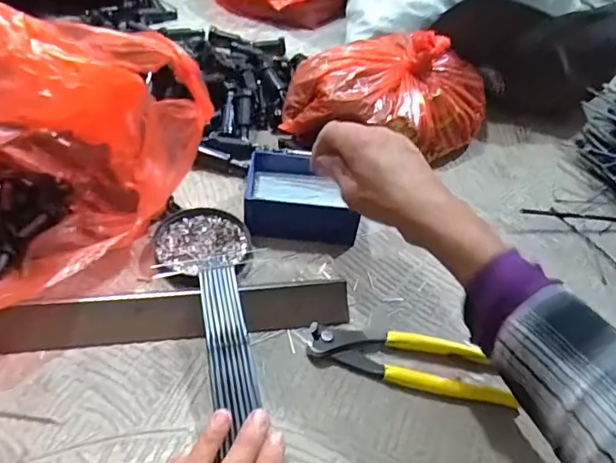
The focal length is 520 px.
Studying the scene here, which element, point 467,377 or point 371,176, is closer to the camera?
point 371,176

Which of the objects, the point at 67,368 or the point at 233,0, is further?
the point at 233,0

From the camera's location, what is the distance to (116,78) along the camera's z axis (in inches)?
16.82

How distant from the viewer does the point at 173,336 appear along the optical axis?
1.343 feet

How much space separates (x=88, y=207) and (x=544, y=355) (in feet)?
1.339

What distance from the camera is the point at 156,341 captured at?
0.405 metres

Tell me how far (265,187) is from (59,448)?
290 millimetres

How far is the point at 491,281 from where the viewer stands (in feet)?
1.067

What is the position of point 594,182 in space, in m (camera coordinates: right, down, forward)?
(0.346, -0.058, 0.628)

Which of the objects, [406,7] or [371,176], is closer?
[371,176]

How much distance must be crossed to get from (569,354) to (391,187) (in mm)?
151

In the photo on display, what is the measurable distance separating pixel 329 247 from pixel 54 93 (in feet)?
0.887

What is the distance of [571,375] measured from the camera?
292mm

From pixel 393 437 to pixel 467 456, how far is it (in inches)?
2.07

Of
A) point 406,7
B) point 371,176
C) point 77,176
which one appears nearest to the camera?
point 371,176

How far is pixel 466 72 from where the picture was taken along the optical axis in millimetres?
671

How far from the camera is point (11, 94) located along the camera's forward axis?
396 millimetres

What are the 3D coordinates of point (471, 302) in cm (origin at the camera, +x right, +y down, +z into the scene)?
(10.7, 4.6, 34.1)

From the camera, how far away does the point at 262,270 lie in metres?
0.473

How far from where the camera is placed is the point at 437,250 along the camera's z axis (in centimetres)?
35.1

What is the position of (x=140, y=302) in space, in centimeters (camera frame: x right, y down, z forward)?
(-12.8, 5.4, 39.9)

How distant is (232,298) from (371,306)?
4.89 inches

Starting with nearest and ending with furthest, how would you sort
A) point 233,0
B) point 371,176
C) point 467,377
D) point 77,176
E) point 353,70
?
1. point 371,176
2. point 467,377
3. point 77,176
4. point 353,70
5. point 233,0
